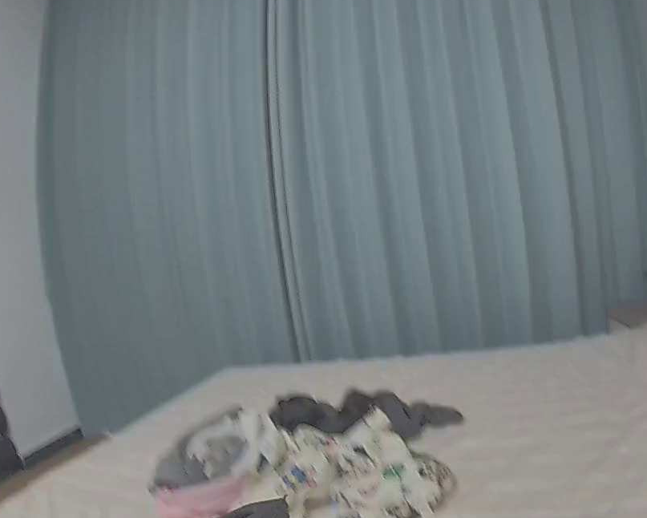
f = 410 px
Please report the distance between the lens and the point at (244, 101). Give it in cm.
192.0cm or so.

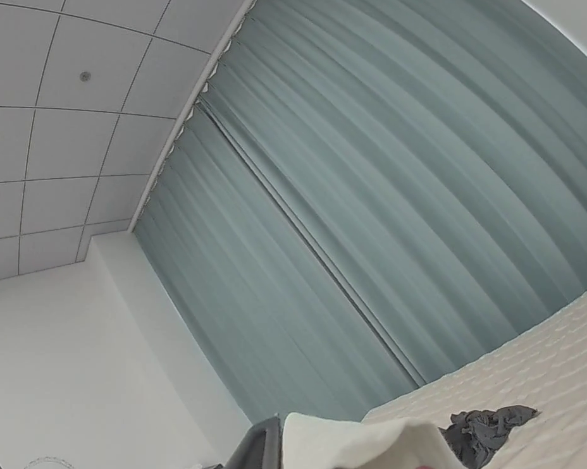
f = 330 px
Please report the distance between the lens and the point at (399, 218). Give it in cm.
170.1cm or so.

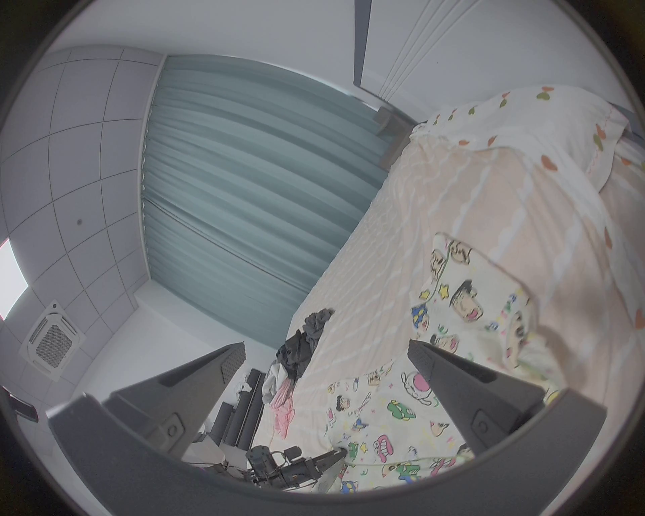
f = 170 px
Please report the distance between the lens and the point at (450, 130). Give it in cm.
31.6cm or so.

